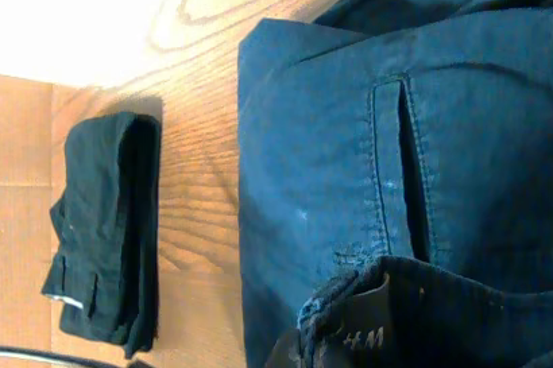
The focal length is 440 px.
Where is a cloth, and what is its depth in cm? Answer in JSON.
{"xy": [101, 278], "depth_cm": 44.4}
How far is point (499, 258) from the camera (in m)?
0.168
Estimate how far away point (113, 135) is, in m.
0.445
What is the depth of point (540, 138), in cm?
16.0
